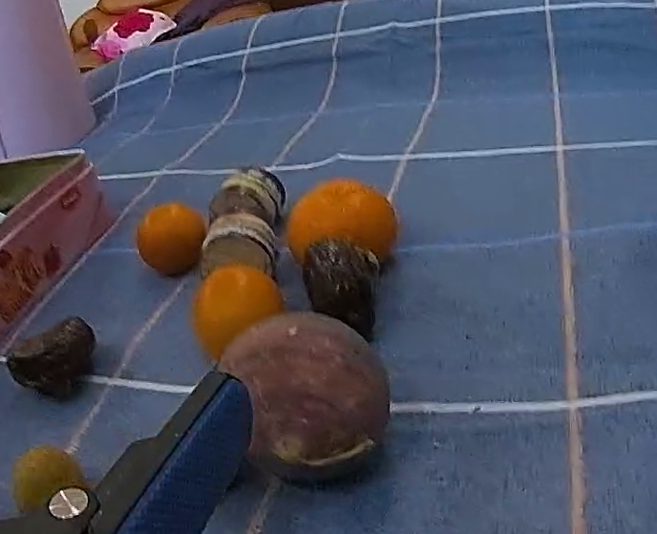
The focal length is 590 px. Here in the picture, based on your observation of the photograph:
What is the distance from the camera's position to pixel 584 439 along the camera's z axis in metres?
0.15

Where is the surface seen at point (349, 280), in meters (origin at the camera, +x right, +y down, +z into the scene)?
(0.007, 0.005, 0.204)

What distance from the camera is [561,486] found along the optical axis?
5.62 inches

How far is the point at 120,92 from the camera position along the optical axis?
0.59 meters

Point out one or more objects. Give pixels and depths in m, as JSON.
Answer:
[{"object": "passion fruit", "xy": [306, 397], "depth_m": 0.148}]

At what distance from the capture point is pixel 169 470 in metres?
0.09

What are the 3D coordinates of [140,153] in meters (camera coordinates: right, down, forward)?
(-0.157, -0.087, 0.459)

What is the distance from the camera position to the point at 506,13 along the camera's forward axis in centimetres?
41.2

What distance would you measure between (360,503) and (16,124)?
0.51m

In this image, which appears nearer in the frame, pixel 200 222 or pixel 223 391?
pixel 223 391

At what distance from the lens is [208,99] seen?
0.51 meters

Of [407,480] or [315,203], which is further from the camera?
[315,203]

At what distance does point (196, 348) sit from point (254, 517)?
0.292 feet

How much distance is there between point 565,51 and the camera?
38.8cm

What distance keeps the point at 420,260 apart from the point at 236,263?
0.259 ft

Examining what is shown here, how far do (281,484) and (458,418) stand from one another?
5.9 centimetres

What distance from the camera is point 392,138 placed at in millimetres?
366

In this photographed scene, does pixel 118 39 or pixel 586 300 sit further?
pixel 118 39
